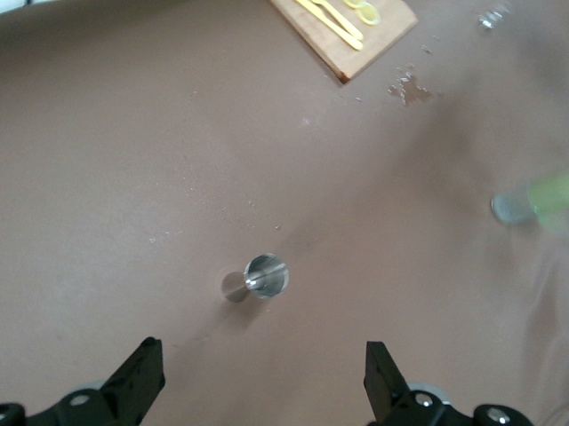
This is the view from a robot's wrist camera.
Q1. Relative to the camera, is the spot at (503, 248) farther off than the spot at (198, 388)? Write 1 for yes and 0 for no.
A1. 1

Q2. Can you tell how far the green bottle @ (534, 200) is from the camera?
A2. 68.2 centimetres

Q3. how far past the spot at (156, 183) is the spot at (364, 78), depth-wise
A3. 23.2 centimetres

